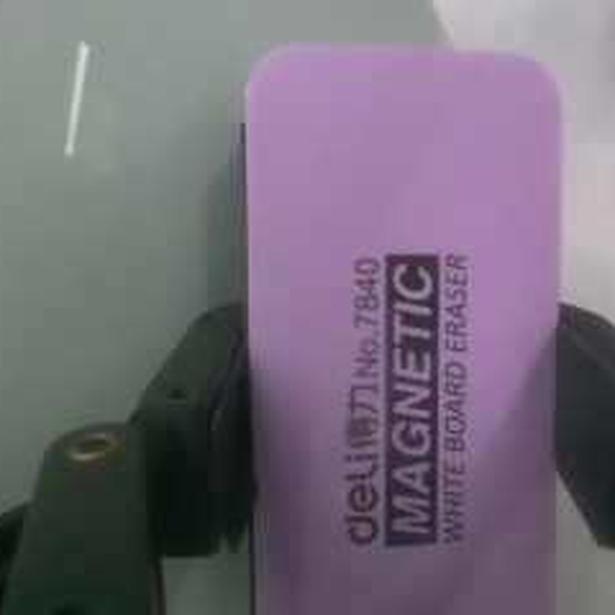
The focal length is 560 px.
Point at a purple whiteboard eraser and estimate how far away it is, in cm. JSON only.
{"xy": [403, 137], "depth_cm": 7.9}
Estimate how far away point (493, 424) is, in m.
0.079
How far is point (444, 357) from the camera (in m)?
0.079
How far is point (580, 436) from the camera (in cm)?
7.6
